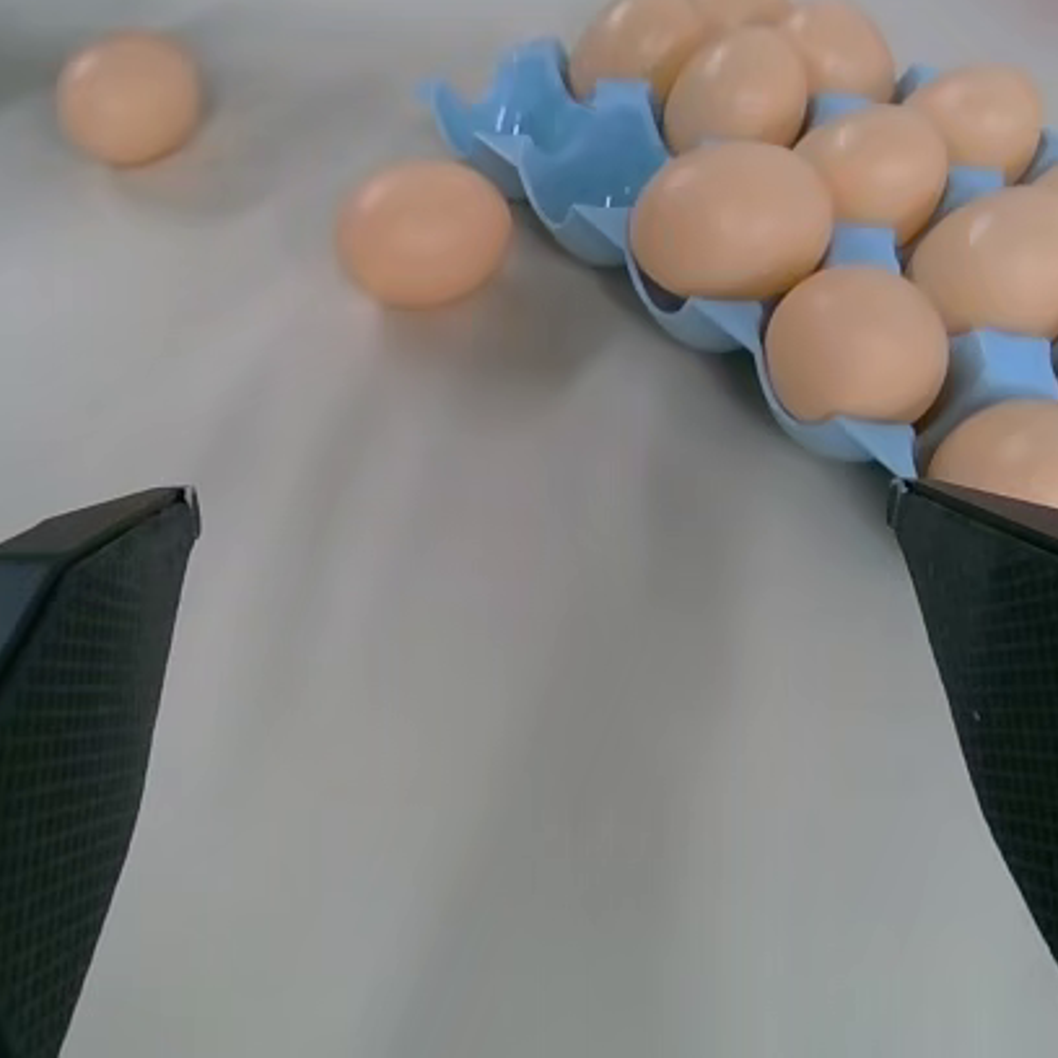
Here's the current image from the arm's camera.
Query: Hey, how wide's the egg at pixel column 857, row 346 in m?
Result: Edge to edge, the egg at pixel column 857, row 346 spans 0.042 meters.
